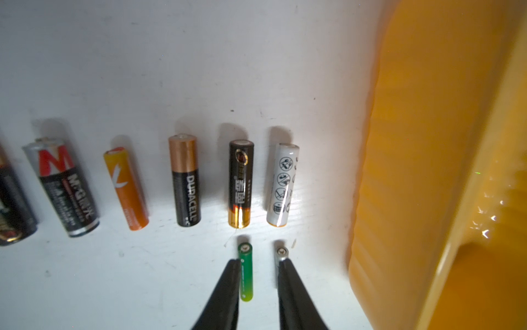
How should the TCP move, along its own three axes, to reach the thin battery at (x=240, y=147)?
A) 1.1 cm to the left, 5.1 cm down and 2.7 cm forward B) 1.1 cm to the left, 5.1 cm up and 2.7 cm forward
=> B
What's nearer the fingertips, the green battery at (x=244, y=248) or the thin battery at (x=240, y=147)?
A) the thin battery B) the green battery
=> B
